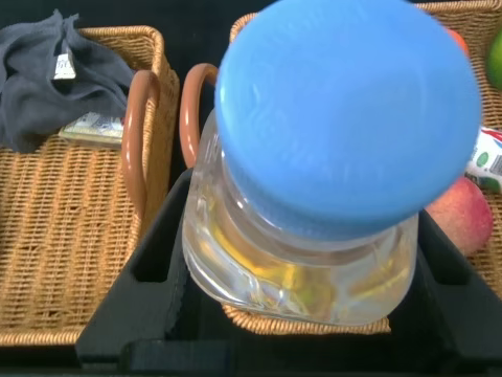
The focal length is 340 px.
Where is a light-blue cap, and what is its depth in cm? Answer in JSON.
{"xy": [348, 108], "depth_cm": 5.9}
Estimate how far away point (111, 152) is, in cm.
36.0
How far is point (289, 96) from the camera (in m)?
0.060
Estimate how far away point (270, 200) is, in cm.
6.0
